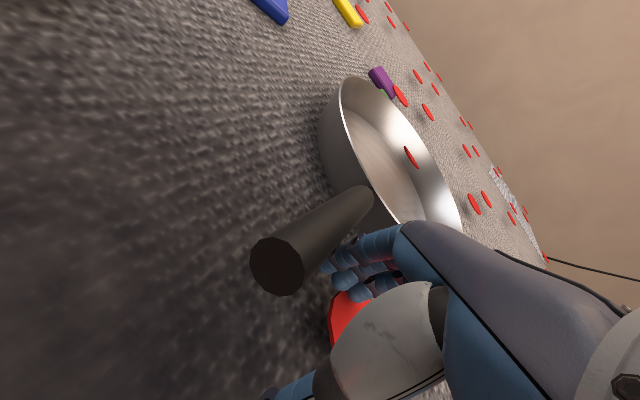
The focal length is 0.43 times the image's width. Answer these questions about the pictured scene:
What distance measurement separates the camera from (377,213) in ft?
0.798

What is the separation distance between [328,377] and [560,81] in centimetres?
199.3

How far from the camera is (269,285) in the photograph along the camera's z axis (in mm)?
100

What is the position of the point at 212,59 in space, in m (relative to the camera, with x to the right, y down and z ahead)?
(-0.087, -0.114, 0.232)

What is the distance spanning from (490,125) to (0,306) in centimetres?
200.9

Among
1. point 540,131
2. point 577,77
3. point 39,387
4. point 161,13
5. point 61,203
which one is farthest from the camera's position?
point 540,131

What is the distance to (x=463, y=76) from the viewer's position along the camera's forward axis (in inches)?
64.25

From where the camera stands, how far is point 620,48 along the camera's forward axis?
1.349 m

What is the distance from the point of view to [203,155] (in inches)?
7.17

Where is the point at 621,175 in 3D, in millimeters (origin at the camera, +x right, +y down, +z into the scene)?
(1658, -135, 1568)

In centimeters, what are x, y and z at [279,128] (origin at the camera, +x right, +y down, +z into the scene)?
(-3.6, -6.4, 25.6)

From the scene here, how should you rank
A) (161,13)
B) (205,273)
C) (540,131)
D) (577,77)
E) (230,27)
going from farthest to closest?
(540,131) > (577,77) > (230,27) > (161,13) > (205,273)

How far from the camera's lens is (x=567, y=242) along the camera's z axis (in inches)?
72.06

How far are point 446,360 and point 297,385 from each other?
0.050 m

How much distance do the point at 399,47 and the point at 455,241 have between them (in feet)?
3.632

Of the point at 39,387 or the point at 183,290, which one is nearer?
the point at 39,387

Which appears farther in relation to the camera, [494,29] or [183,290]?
[494,29]

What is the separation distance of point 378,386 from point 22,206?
0.465 feet

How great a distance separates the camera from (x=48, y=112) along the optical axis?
13.0 centimetres

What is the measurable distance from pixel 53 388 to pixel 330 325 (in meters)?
0.118

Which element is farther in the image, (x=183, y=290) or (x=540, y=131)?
(x=540, y=131)

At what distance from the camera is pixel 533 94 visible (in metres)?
1.550

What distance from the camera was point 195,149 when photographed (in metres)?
0.180
